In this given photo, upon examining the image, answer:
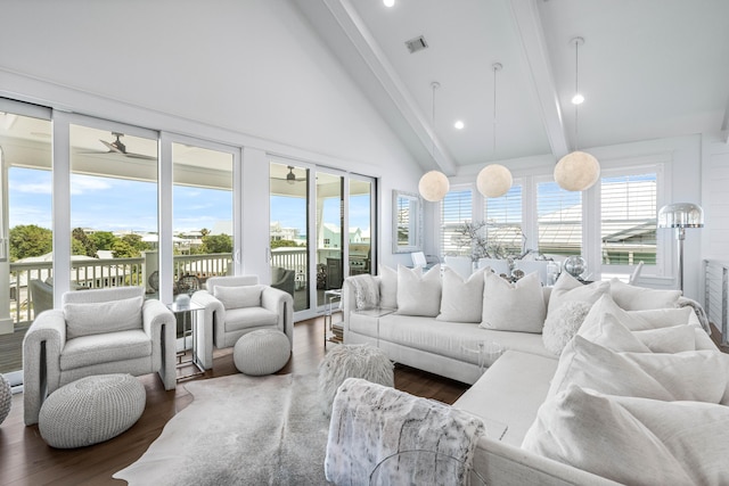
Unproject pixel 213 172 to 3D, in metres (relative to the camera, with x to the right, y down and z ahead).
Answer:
(-1.80, -0.84, 4.11)

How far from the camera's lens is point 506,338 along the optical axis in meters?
2.65

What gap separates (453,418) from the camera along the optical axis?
3.10 feet

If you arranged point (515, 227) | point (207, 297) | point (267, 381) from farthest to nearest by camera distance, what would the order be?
point (515, 227) → point (207, 297) → point (267, 381)

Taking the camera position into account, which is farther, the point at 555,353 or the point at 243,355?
the point at 243,355

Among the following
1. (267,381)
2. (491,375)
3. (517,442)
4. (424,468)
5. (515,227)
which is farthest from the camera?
(515,227)

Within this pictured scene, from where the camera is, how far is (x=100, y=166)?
3.29m

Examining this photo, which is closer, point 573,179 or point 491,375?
point 491,375

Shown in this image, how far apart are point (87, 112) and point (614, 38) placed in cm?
547

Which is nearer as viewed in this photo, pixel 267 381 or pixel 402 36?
pixel 267 381

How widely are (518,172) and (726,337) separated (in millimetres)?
3669

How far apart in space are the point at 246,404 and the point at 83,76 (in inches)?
123

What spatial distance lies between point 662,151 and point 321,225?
5.18 meters

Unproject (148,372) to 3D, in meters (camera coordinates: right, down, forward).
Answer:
(-1.68, 1.01, 2.67)

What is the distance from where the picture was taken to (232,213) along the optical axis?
169 inches

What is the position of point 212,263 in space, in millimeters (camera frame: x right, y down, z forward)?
(-1816, 245, 4102)

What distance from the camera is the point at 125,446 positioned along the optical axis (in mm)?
2020

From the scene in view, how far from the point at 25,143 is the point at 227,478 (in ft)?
10.5

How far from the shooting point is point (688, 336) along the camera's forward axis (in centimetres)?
132

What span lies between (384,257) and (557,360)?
427cm

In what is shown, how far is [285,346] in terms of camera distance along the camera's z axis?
10.2ft

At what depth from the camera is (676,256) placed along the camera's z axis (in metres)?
4.95

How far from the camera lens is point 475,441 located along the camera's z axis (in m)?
0.89
